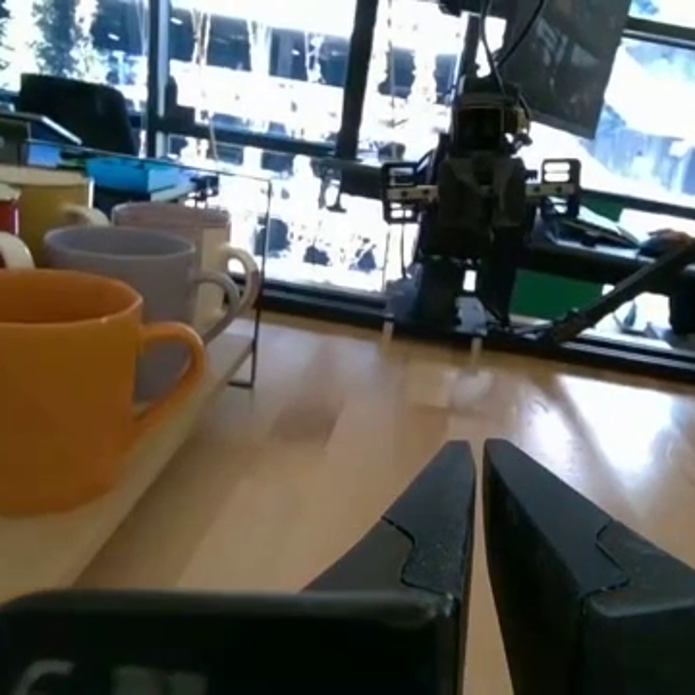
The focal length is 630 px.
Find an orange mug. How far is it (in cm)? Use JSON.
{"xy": [35, 377], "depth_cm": 26.0}
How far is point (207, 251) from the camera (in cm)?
46.1
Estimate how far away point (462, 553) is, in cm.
6.7
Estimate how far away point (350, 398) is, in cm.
57.9
